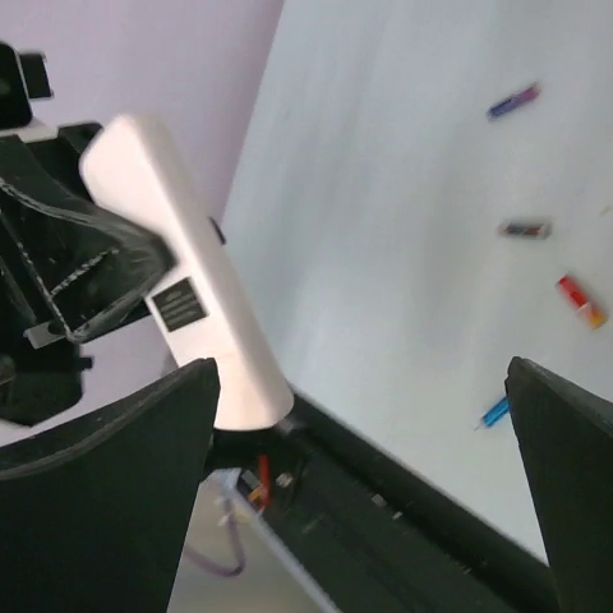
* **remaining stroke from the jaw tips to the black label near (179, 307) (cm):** 4.8
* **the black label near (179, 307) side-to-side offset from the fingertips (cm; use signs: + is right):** -7.5
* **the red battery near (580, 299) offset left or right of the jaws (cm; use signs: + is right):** +15.0
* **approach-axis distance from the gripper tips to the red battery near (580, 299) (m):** 0.143
